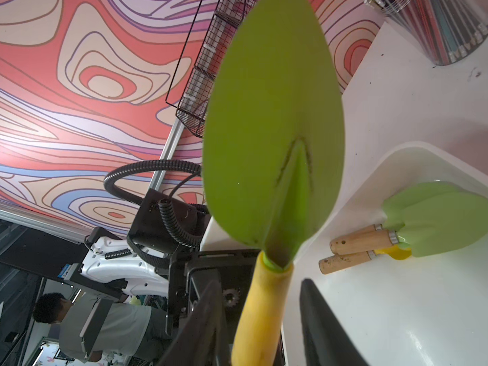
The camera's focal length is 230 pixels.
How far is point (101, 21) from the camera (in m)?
0.54
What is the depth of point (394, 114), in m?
0.44
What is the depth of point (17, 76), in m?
0.55
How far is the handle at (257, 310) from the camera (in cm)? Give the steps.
Physical size ~ 1.7 cm
Opposite edges: (243, 307), (282, 317)
Apparent size = sqrt((282 - 243)**2 + (317 - 307)**2) = 40 px
Distance from the camera = focal length * physical size / apparent size = 230 * 1.7 / 40 = 9.8 cm
